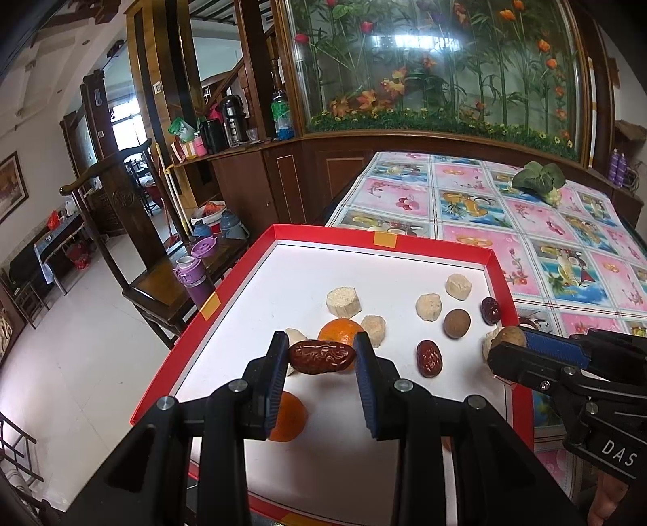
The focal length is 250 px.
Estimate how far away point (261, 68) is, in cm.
108.5
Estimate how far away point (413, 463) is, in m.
0.044
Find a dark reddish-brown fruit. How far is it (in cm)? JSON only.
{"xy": [428, 353], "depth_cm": 15.3}
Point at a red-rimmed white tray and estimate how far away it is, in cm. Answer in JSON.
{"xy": [333, 475], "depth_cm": 11.0}
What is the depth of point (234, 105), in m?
1.326
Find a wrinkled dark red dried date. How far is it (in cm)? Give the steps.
Position in the image: (311, 357)
Edges: (321, 340), (321, 373)
Size in the image = 373 - 340 = 33 px
Real size ≈ 1.4 cm
Distance from the camera = focal length * real size / size in the image = 250 * 1.4 / 33 = 10.6 cm
